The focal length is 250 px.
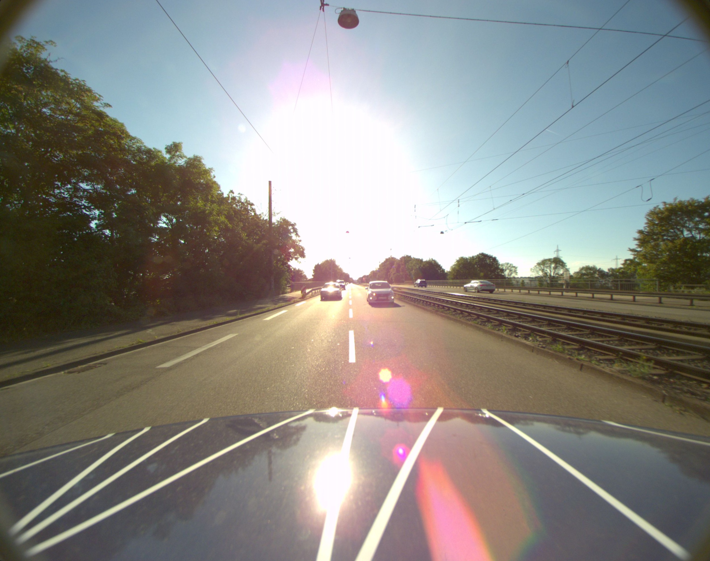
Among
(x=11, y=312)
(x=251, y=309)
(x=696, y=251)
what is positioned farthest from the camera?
(x=696, y=251)

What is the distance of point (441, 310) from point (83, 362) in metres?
12.1

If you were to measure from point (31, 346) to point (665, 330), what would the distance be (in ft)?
57.8

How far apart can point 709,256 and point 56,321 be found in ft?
114

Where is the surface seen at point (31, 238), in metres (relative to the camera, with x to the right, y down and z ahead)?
(-9.53, -1.31, 7.31)

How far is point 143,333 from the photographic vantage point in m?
8.25

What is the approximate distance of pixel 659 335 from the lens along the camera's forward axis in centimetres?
613

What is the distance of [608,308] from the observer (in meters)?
13.6

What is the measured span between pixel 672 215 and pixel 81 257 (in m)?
36.0

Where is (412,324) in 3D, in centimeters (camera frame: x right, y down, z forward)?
(206, 151, 921)

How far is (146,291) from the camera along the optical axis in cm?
1393

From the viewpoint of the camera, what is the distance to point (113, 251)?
1110cm

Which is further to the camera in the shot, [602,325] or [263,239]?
[263,239]

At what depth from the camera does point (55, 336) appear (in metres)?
7.67

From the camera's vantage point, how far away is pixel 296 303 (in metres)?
18.6

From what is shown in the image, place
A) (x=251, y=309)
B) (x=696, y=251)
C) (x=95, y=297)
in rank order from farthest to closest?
1. (x=696, y=251)
2. (x=251, y=309)
3. (x=95, y=297)

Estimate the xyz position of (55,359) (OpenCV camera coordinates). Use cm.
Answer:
(-672, 170, 557)

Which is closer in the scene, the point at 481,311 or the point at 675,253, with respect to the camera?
the point at 481,311

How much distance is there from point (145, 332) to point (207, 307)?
6607mm

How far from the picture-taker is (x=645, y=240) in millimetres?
20774

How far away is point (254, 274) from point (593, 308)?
2286 centimetres

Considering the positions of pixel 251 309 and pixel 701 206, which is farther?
pixel 701 206

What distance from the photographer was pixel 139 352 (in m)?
6.27
